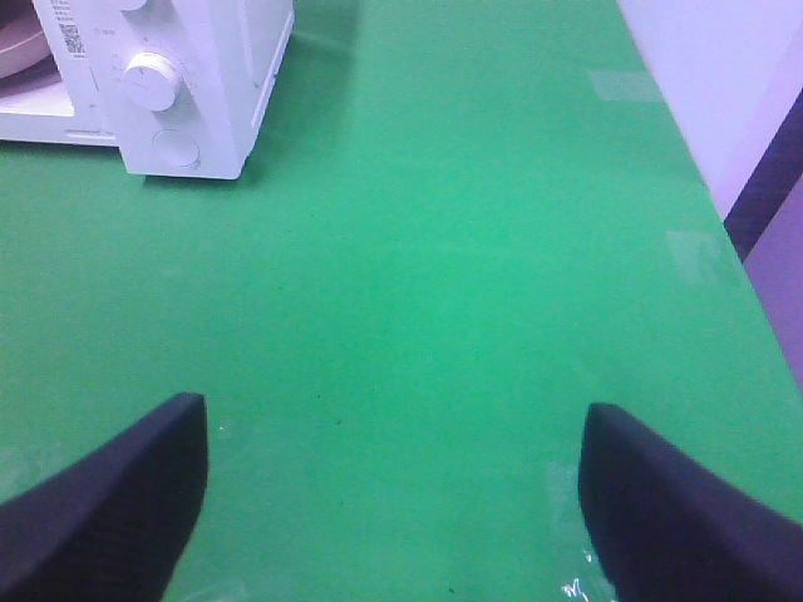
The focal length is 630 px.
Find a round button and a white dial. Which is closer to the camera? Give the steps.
Round button: at (173, 144), depth ≈ 48.7 cm
White dial: at (152, 80), depth ≈ 43.1 cm
Compare the depths: 43.1 < 48.7
Closer: white dial
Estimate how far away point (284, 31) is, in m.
0.642
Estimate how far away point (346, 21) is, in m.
0.728
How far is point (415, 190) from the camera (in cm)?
54.2
